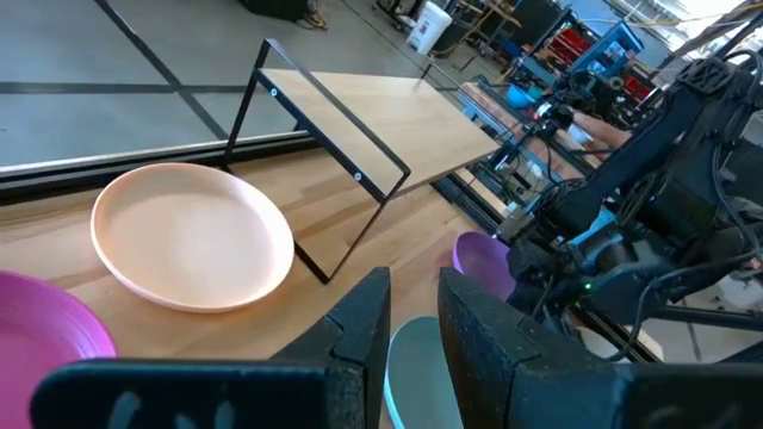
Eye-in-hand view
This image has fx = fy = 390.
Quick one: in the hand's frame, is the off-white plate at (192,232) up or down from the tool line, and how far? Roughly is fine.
Move the gripper 9 centimetres down.
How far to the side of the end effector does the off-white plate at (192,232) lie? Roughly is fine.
For the off-white plate at (192,232): 21 centimetres left.
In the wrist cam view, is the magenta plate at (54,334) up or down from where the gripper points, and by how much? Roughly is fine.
The magenta plate at (54,334) is 11 centimetres down.
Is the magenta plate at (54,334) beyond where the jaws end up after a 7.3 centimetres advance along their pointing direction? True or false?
True
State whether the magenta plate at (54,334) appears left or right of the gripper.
The magenta plate at (54,334)? left.
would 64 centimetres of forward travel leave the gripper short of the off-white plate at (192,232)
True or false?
False
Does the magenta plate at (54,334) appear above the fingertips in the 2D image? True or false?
False.
